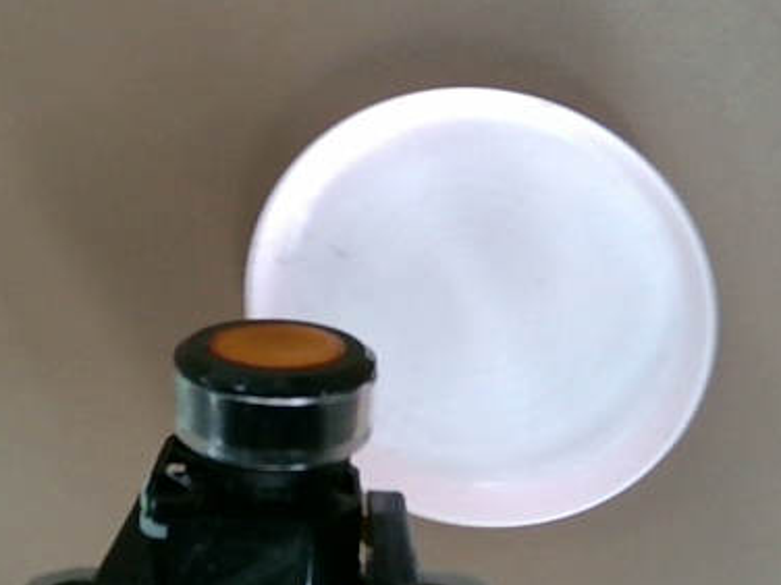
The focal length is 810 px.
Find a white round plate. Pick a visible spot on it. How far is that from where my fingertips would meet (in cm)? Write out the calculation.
Where the fingertips would meet: at (276, 540), depth ≈ 16.4 cm
White round plate: at (520, 270), depth ≈ 32.3 cm
Forward = object depth - fingertip depth = 32.3 - 16.4 = 15.9 cm
Right of the fingertips ≈ 8.8 cm
Down from the fingertips ≈ -5.1 cm
Straight-line distance = sqrt(forward^2 + right^2 + down^2) = sqrt(15.9^2 + 8.8^2 + (-5.1)^2) = 18.9 cm
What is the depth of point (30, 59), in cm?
36.9
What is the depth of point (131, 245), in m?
0.38
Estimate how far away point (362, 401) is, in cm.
13.8
